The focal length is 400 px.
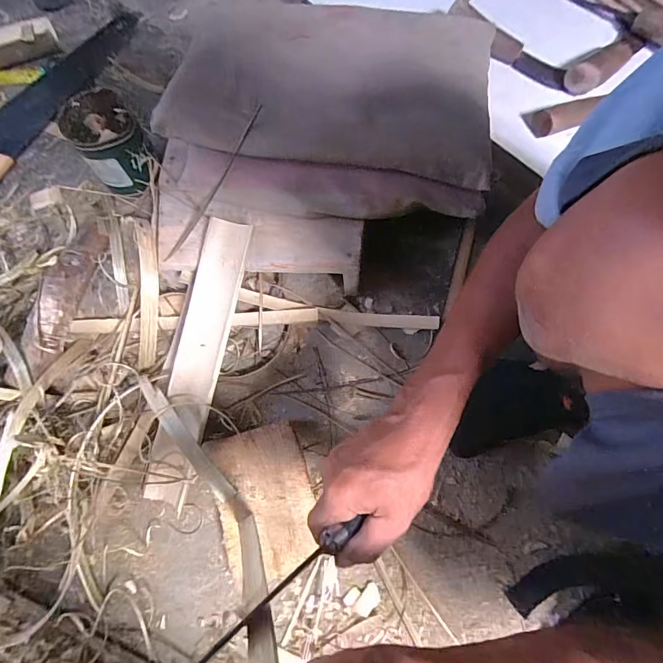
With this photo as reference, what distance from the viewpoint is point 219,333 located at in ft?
1.67

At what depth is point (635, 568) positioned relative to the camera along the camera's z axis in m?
0.46

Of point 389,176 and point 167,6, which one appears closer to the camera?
point 389,176

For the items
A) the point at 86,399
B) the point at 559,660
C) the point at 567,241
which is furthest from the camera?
the point at 86,399

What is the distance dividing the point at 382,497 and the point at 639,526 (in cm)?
37.7

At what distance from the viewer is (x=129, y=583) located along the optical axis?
47.6 centimetres

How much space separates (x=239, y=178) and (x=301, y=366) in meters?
0.25

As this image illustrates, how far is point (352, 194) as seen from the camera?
48.2cm

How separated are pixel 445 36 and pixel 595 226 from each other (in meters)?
0.53

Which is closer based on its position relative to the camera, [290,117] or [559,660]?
[559,660]

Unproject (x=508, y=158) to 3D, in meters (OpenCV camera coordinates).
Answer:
(0.247, -0.242, 0.563)

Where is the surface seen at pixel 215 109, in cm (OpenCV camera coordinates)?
(-13.3, -25.4, 46.1)

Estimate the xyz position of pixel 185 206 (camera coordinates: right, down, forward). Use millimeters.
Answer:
(-191, -164, 528)

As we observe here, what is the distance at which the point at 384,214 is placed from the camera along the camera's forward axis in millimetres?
499

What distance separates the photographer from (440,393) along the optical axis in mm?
315

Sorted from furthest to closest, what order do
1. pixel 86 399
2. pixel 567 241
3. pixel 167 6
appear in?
pixel 167 6 → pixel 86 399 → pixel 567 241

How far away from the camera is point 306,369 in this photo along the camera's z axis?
1.815 ft

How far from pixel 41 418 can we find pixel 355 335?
16.06 inches

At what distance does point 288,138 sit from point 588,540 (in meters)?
0.58

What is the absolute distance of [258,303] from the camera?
554 millimetres

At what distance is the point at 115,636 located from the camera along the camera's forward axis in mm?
455

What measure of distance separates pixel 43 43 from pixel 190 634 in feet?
2.94
